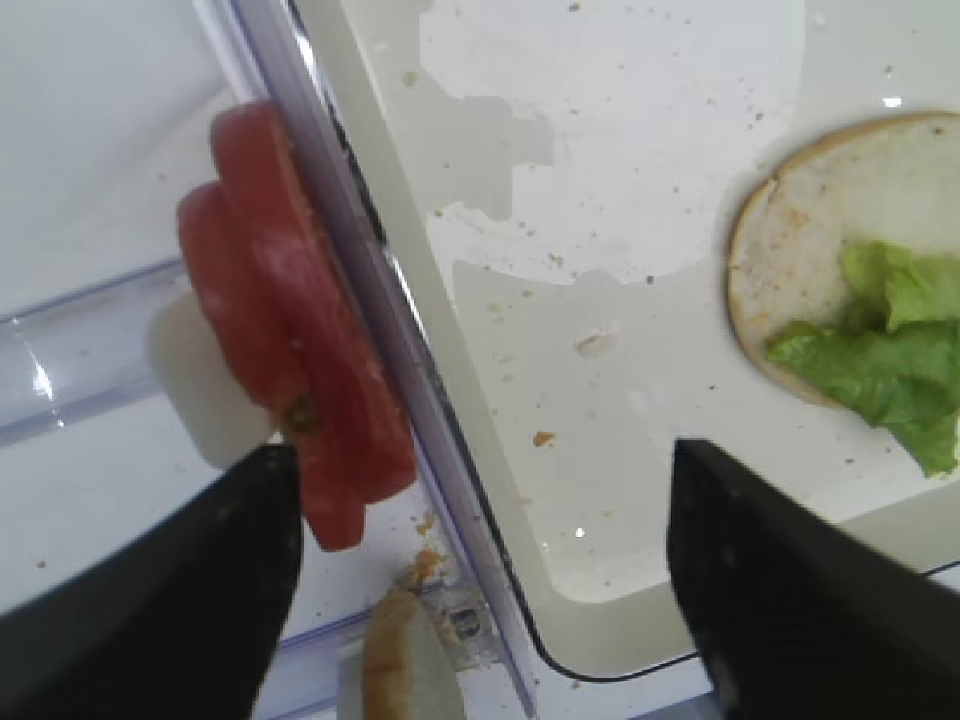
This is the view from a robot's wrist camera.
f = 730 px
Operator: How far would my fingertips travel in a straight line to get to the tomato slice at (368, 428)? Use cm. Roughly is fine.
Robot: About 4 cm
